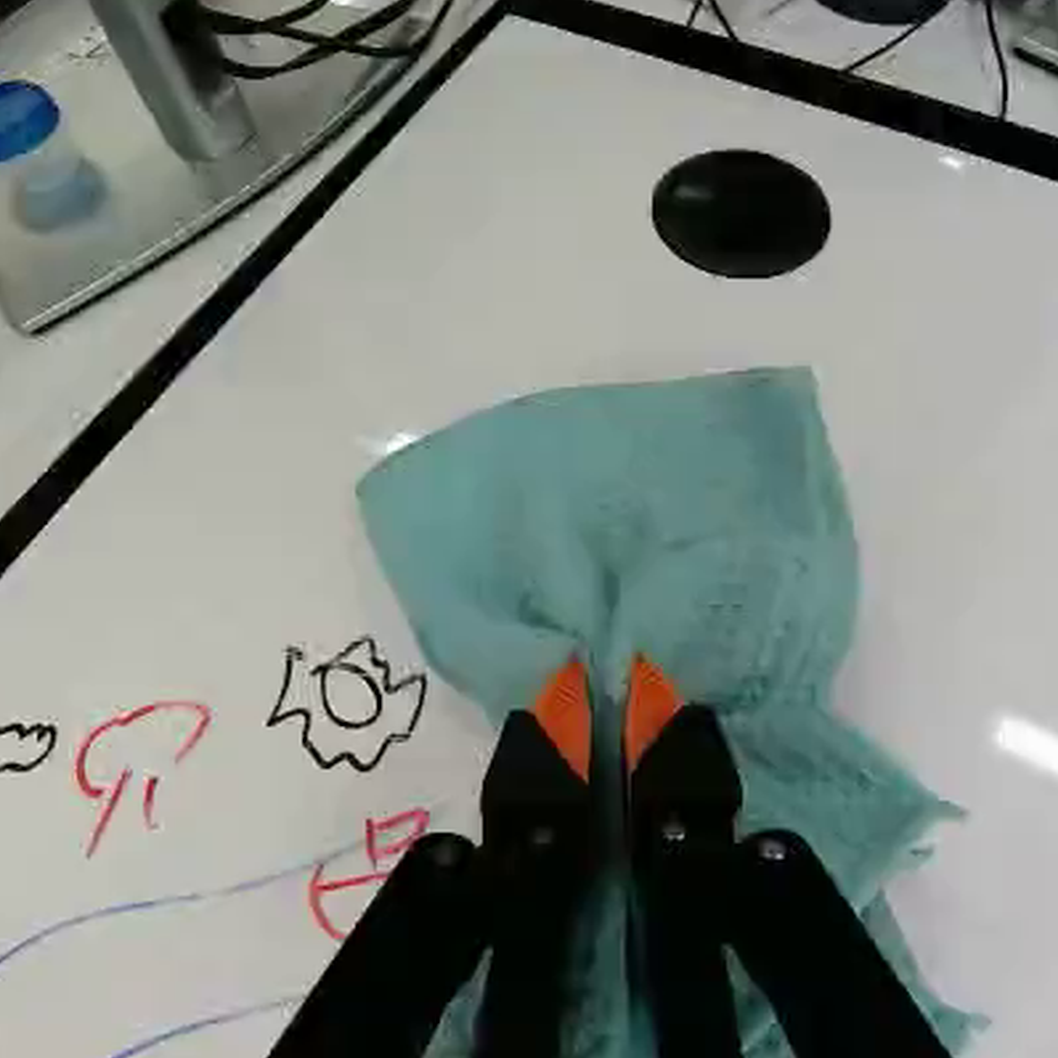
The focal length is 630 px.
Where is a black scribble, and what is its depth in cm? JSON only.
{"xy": [340, 735], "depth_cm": 22.1}
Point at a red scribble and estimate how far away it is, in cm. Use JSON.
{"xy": [168, 704], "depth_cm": 22.5}
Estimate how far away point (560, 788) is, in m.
0.128
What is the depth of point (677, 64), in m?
0.361
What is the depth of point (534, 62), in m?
0.362
